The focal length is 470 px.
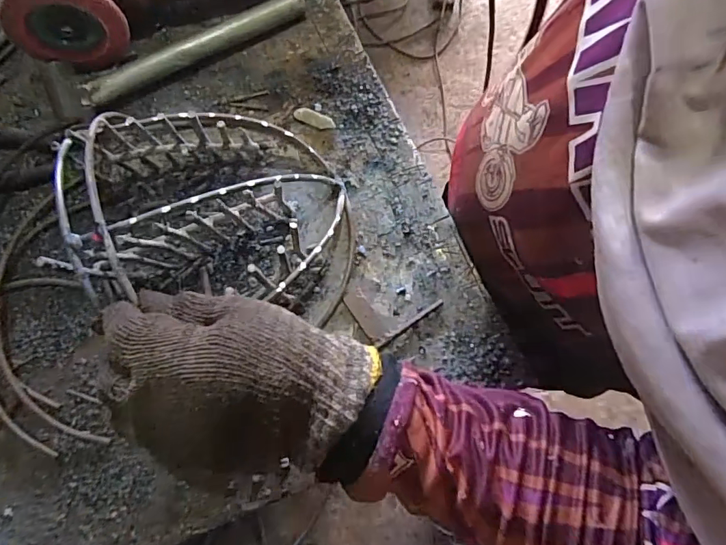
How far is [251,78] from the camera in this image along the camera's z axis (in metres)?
0.413

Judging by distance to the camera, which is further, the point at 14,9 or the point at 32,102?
the point at 32,102

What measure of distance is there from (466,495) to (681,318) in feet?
0.466

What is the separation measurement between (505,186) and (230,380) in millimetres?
209

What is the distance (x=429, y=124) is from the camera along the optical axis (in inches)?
53.58

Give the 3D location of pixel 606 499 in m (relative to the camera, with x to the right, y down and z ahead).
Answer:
(0.121, 0.113, 0.264)

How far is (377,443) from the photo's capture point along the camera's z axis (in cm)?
25.1

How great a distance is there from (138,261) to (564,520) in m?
0.334

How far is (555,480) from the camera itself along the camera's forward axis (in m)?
0.265

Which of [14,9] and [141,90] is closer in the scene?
[14,9]

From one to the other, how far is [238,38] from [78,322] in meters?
0.286

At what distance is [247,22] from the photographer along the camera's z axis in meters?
0.401

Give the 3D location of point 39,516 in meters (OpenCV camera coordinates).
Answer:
(-0.243, 0.181, 0.349)

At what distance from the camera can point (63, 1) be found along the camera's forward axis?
332 mm

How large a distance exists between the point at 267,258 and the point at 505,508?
0.777 ft

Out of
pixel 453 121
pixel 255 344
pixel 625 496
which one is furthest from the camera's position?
pixel 453 121

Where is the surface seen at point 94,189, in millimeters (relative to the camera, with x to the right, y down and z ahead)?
(-165, -51, 270)

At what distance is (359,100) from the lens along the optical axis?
1.341ft

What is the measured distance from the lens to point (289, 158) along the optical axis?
0.405 m

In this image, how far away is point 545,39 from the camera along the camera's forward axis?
29.0 cm

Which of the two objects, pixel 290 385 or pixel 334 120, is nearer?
pixel 290 385

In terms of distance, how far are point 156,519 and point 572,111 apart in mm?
391

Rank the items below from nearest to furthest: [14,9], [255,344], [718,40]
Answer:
[718,40] → [255,344] → [14,9]
